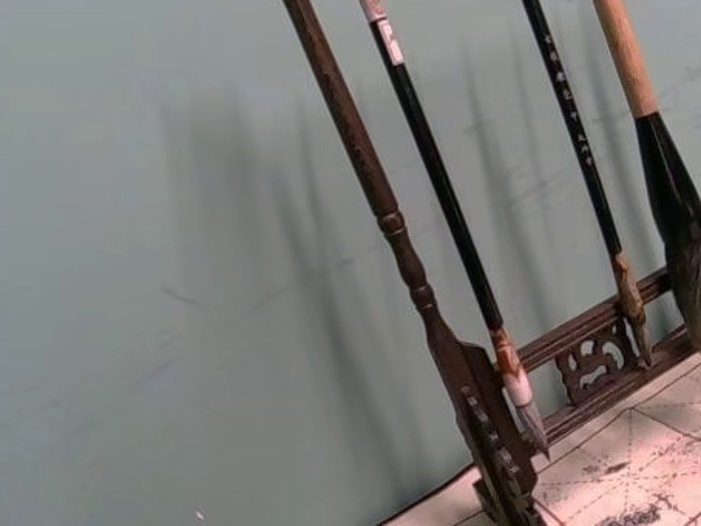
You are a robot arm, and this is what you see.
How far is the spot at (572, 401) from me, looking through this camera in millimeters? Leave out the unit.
301

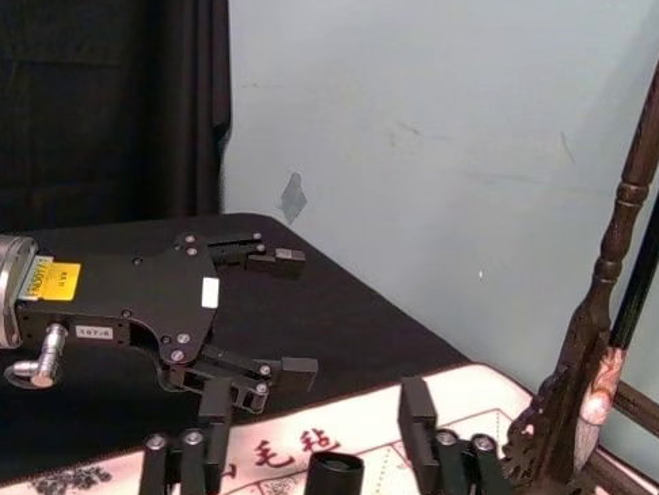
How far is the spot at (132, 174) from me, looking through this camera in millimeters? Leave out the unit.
850

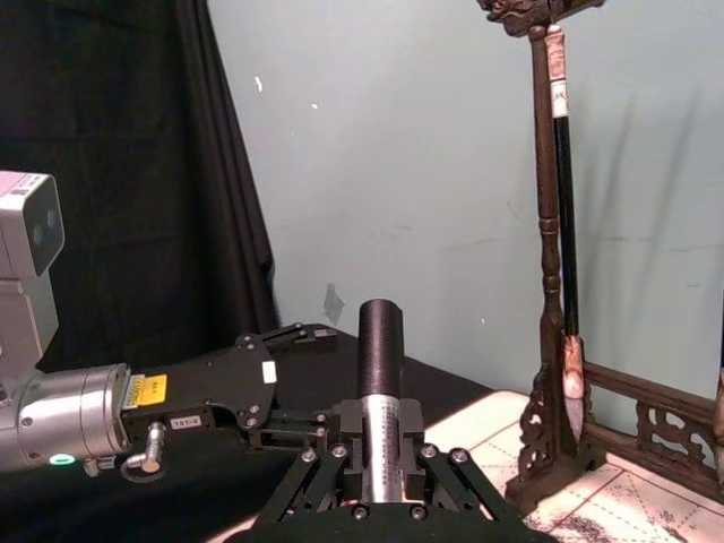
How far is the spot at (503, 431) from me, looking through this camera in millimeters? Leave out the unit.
412

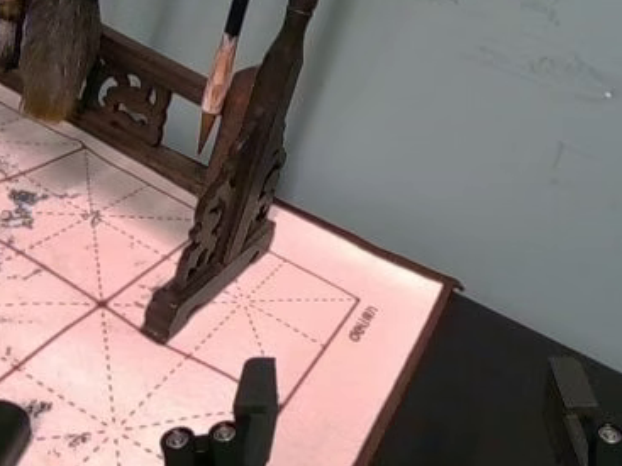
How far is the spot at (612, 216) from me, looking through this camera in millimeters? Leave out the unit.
374

